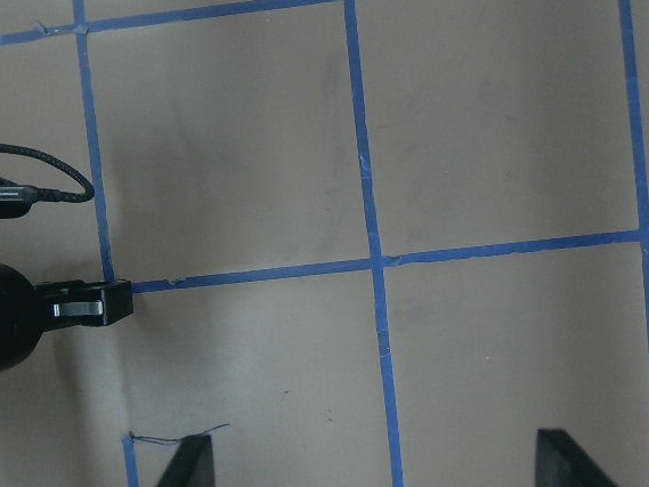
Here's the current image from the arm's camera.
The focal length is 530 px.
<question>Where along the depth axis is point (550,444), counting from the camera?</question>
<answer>About 13.4cm</answer>
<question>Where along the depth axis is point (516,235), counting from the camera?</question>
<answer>About 47.1cm</answer>
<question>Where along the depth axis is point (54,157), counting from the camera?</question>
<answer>About 48.5cm</answer>
